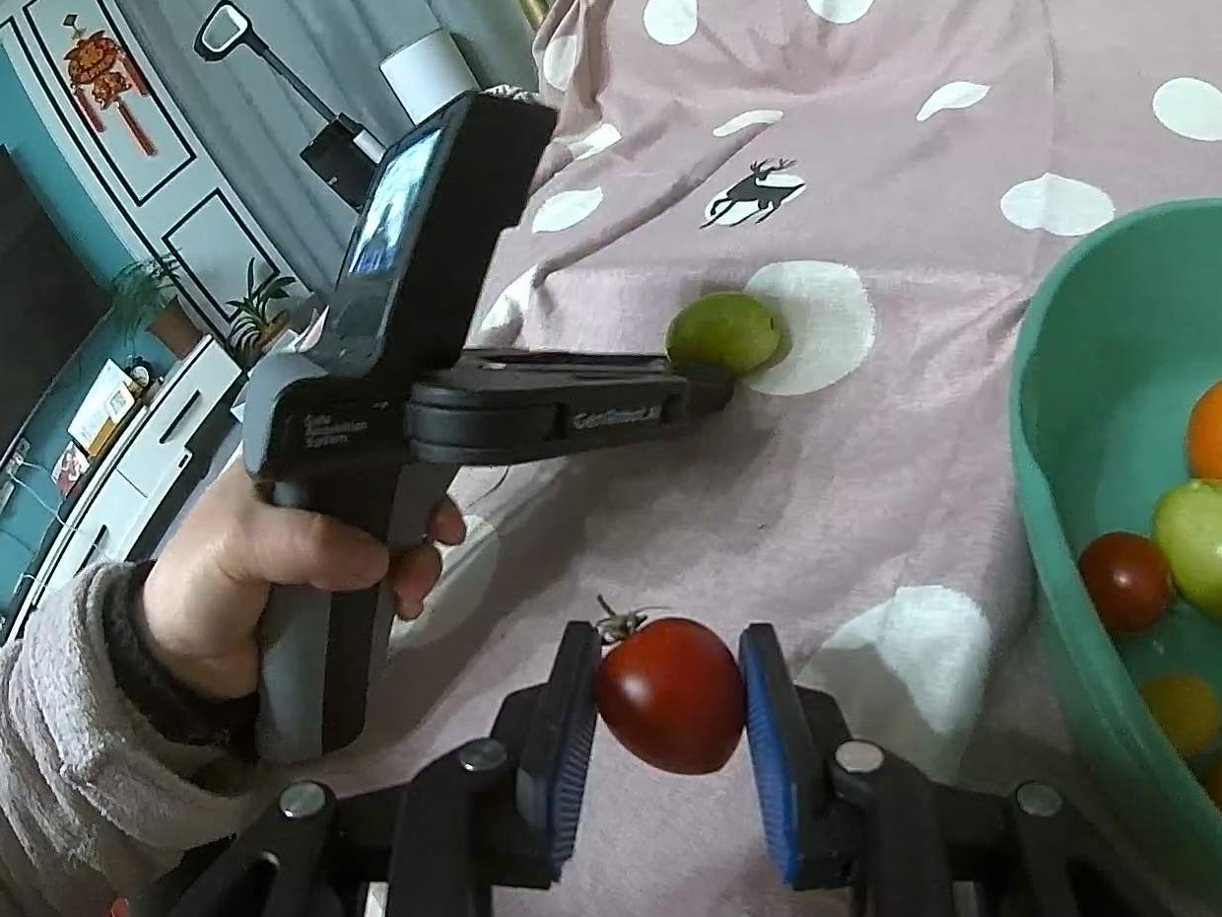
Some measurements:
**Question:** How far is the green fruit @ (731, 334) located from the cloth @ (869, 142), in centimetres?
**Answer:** 25.6 centimetres

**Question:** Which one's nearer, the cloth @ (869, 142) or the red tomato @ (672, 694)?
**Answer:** The red tomato

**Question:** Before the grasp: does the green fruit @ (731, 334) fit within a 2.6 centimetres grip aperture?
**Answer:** No

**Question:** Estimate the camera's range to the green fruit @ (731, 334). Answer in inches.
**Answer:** 9.7 inches

